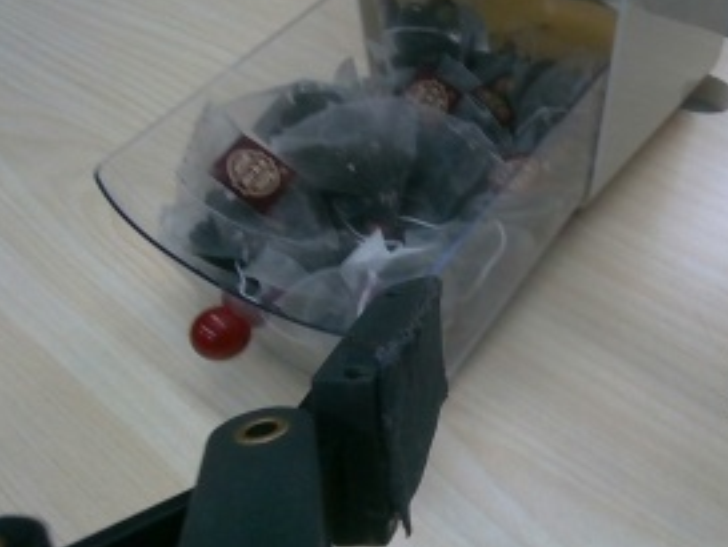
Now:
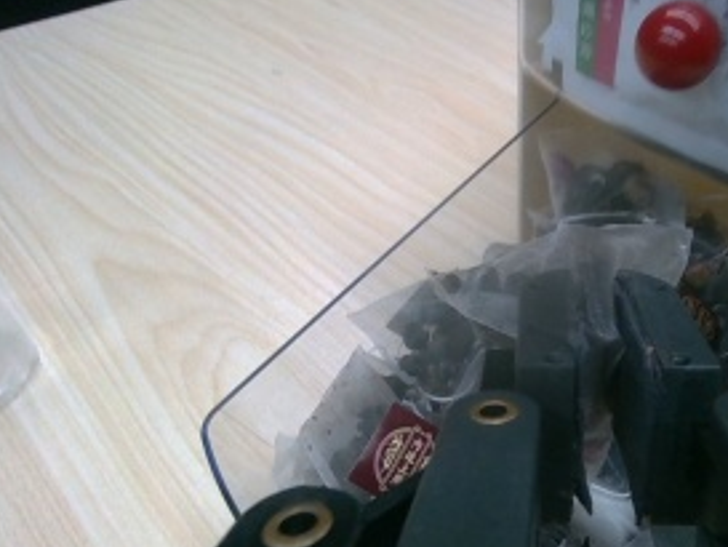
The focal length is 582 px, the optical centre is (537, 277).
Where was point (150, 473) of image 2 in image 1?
[59, 274]
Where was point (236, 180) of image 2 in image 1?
[122, 71]
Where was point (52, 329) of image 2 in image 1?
out of view
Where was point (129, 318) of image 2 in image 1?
[28, 174]
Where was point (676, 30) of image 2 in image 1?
out of view
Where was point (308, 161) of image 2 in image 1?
[191, 56]
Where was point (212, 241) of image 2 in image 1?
[103, 116]
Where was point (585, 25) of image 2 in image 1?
out of view
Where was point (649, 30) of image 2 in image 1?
out of view
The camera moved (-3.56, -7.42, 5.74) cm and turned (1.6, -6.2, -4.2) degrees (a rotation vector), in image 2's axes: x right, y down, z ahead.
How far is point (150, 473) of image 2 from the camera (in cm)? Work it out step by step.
Same point in image 1: (59, 274)
Lens distortion: small
With the camera's turn undone = (59, 274) rotated by (-1.6, 6.2, 4.2) degrees = (157, 260)
Disparity in y = 260 − 473 = -213 px
Pixels from centre = 260 − 277 = -17 px
Depth = (focal length × move down − pixels from centre × move ahead) ÷ disparity = (582 × (-7.42) − (-17) × 5.74) ÷ (-213) = (-4318.44 − (-97.58)) ÷ (-213) = -4220.86 ÷ (-213) = 19.8 cm
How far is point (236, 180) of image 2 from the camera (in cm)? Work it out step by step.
Same point in image 1: (122, 71)
Lens distortion: small
With the camera's turn undone = (122, 71) rotated by (-1.6, 6.2, 4.2) degrees = (228, 76)
Disparity in y = 76 − 180 = -104 px
Pixels from centre = 76 − 277 = -201 px
Depth = (focal length × move down − pixels from centre × move ahead) ÷ disparity = (582 × (-7.42) − (-201) × 5.74) ÷ (-104) = (-4318.44 − (-1153.74)) ÷ (-104) = -3164.7 ÷ (-104) = 30.4 cm
